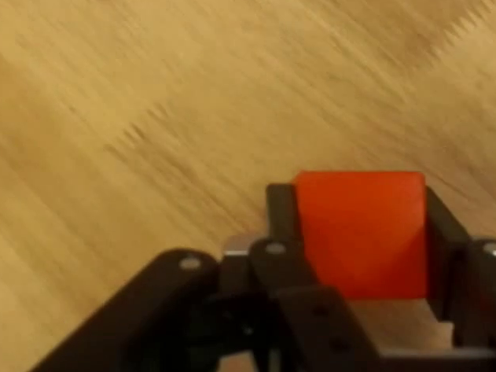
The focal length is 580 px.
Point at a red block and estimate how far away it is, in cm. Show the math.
Pixel: (367, 247)
Endpoints: (360, 172), (360, 300)
Size in pixels = 300 - 172 = 128 px
True size ≈ 3.2 cm
Distance from the camera = focal length × true size / size in pixels = 580 × 3.2 / 128 = 14.5 cm
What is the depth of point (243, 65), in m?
0.182
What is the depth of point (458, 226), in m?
0.141
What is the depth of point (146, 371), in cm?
9.9
